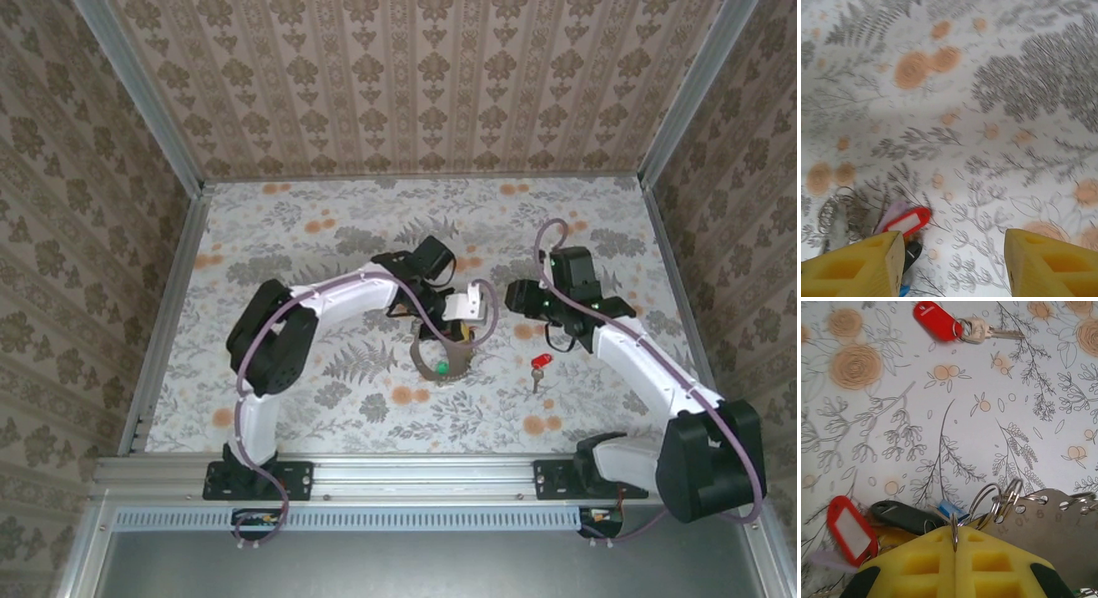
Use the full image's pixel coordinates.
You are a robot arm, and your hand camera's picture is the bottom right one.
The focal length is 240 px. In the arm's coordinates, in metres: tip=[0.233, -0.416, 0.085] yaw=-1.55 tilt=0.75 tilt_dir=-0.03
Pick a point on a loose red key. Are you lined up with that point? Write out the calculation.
Loose red key: pixel (936, 320)
Spot straight below the gripper: (950, 532)
Gap right in the image: about -0.010 m
Gap up in the image: about 0.162 m
Image right, in the arm's axes = (cos(yaw), sin(yaw)) = (cos(-1.55), sin(-1.55)) = (0.021, -1.000)
Image up, in the arm's axes = (-sin(yaw), cos(yaw)) = (1.000, 0.021)
Move = gap right * image right + gap up * image up = -0.010 * (0.021, -1.000) + 0.162 * (1.000, 0.021) = (0.162, 0.013) m
Goal = tip + move = (0.233, -0.416) + (0.162, 0.013) = (0.395, -0.403) m
Length of the move = sqrt(0.162^2 + 0.013^2) = 0.163 m
Lined up (within 0.02 m)? 0.163 >= 0.02, so no
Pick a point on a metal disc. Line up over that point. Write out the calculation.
Metal disc: pixel (1071, 533)
Spot straight below the gripper: (950, 532)
Gap right in the image: about 0.053 m
Gap up in the image: about 0.000 m
Image right, in the arm's axes = (cos(yaw), sin(yaw)) = (cos(-1.55), sin(-1.55)) = (0.021, -1.000)
Image up, in the arm's axes = (-sin(yaw), cos(yaw)) = (1.000, 0.021)
Move = gap right * image right + gap up * image up = 0.053 * (0.021, -1.000) + 0.000 * (1.000, 0.021) = (0.001, -0.053) m
Goal = tip + move = (0.233, -0.416) + (0.001, -0.053) = (0.234, -0.469) m
Length of the move = sqrt(0.001^2 + (-0.053)^2) = 0.053 m
Lined up before moving (within 0.02 m)? 0.053 >= 0.02, so no
